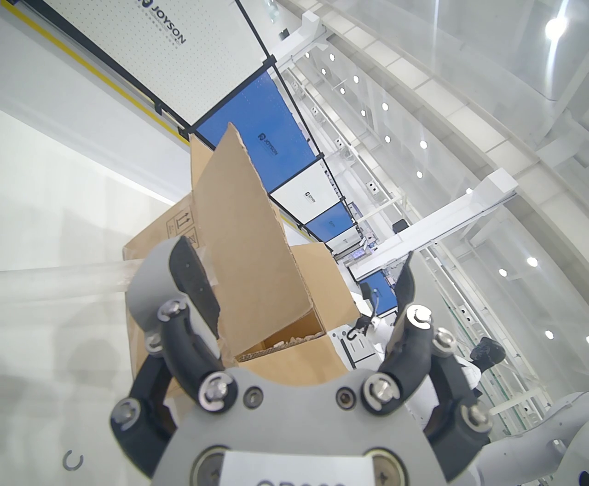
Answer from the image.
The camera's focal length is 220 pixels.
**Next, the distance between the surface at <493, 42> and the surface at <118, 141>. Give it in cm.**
Approximately 577 centimetres.

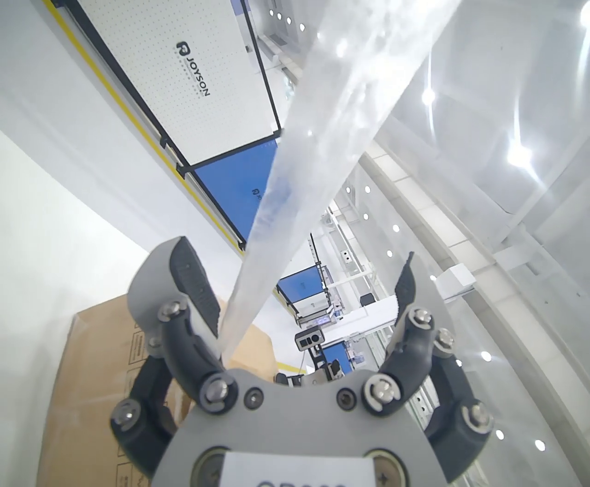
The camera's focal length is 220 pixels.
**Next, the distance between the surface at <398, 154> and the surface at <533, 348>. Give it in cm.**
Approximately 516 centimetres.

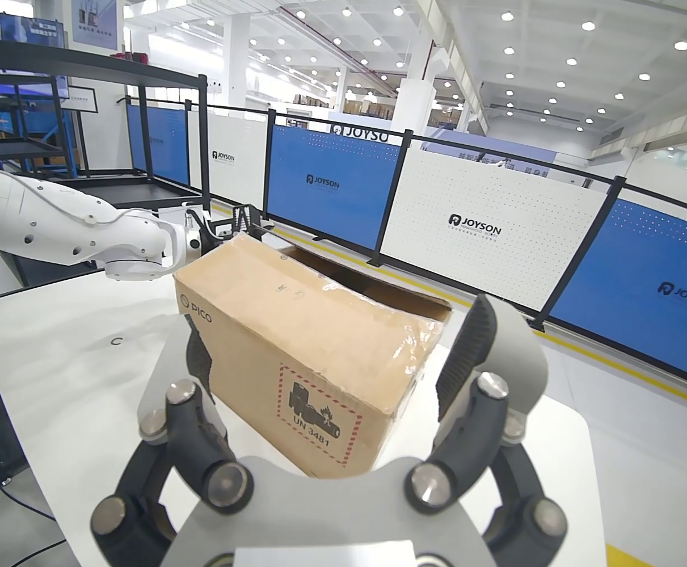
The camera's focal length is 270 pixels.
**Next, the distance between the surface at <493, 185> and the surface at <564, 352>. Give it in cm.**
Approximately 131 centimetres.

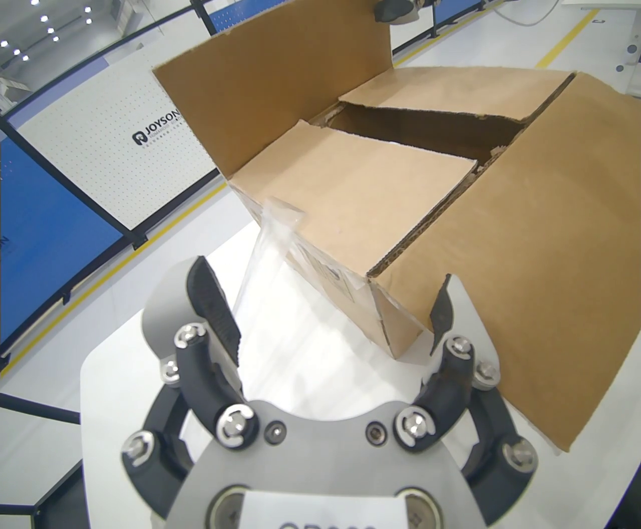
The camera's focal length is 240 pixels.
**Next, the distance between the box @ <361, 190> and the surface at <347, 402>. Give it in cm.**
Approximately 21 centimetres.

